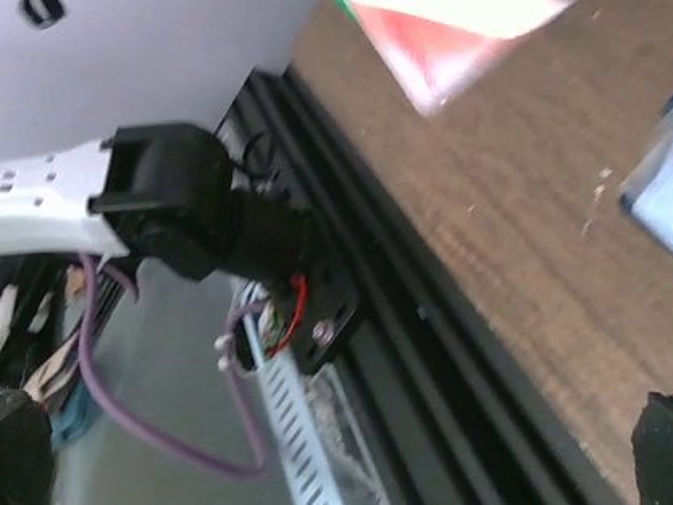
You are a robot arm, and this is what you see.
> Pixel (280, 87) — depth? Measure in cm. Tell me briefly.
63.7 cm or so.
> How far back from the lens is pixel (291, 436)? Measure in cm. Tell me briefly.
That's 42.2 cm.
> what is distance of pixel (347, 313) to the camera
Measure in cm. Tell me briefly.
Around 39.6 cm.
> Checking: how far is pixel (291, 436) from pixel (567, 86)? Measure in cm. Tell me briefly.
Around 27.4 cm.
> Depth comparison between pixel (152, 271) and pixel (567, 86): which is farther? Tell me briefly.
It's pixel (152, 271).
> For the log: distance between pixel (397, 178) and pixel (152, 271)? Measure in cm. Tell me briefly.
Somewhere around 43.5 cm.
